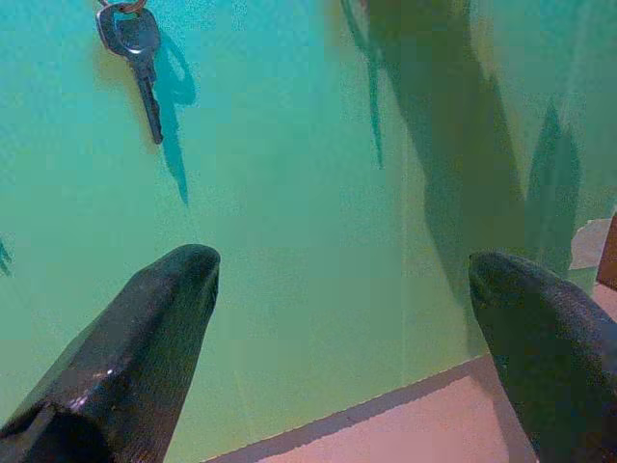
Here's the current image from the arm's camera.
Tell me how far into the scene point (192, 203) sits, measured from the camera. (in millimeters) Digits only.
199
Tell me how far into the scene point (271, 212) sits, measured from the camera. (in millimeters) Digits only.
215
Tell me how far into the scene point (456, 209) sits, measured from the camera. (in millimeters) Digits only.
261
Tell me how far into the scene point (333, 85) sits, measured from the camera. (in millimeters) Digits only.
199
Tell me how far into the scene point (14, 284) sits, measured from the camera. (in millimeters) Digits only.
186
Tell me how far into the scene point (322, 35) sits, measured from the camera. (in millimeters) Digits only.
188
